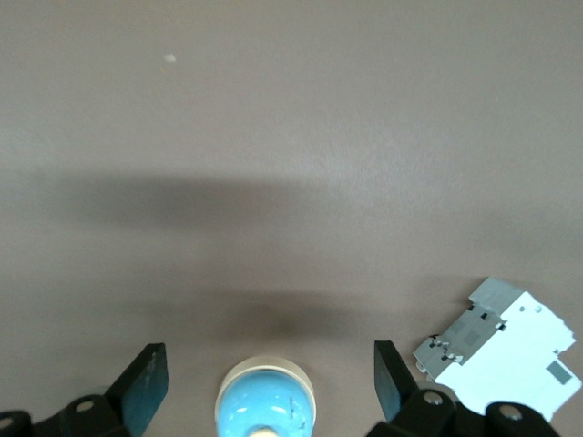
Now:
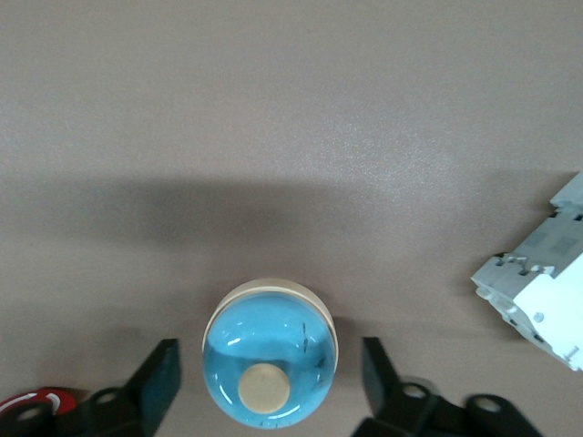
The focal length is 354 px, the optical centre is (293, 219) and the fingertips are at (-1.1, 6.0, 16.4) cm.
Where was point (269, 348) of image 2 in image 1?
[267, 416]
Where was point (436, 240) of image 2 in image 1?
[387, 322]
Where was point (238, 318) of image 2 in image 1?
[244, 390]
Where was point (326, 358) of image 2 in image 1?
[306, 421]
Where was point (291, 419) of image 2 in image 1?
out of view
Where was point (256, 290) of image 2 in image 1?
[257, 368]
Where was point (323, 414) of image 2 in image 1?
out of view
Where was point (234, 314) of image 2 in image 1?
[241, 387]
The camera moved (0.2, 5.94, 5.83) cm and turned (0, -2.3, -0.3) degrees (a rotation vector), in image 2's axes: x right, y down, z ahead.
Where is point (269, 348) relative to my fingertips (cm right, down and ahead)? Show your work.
Match in image 1: (267, 416)
Lens distortion: small
With the camera's turn undone = (267, 416) rotated by (0, 2.3, 0.3) degrees = (280, 415)
Shift in y = 415 - 348 = 67 px
Pixels from centre = 415 - 219 = 196 px
Depth = (focal length * move down - pixels from centre * move ahead) / shift = (354 * 5.94 - 196 * 5.83) / 67 = (2102.76 - 1142.68) / 67 = 960.08 / 67 = 14.3 cm
Right of the camera = (x - centre x) * depth / focal length = (269 - 293) * 14.3 / 354 = -1.0 cm
Down from the camera = (y - centre y) * depth / focal length = (348 - 219) * 14.3 / 354 = 5.2 cm
From the fingertips = (right, down, depth) - fingertips = (-1.0, 5.2, 14.3) - (-1.1, 6.0, 16.4) = (0.1, -0.8, -2.1) cm
Would the fingertips close on that exact spot? yes
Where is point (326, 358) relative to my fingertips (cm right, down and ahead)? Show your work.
Match in image 1: (306, 421)
Lens distortion: small
With the camera's turn undone = (306, 421) rotated by (0, 2.3, 0.3) degrees = (319, 422)
Shift in y = 422 - 358 = 64 px
Pixels from centre = 422 - 219 = 203 px
Depth = (focal length * move down - pixels from centre * move ahead) / shift = (354 * 5.94 - 203 * 5.83) / 64 = (2102.76 - 1183.49) / 64 = 919.27 / 64 = 14.4 cm
Right of the camera = (x - centre x) * depth / focal length = (326 - 293) * 14.4 / 354 = 1.3 cm
Down from the camera = (y - centre y) * depth / focal length = (358 - 219) * 14.4 / 354 = 5.7 cm
From the fingertips = (right, down, depth) - fingertips = (1.3, 5.7, 14.4) - (-1.1, 6.0, 16.4) = (2.4, -0.3, -2.0) cm
Would the fingertips close on that exact spot? maybe
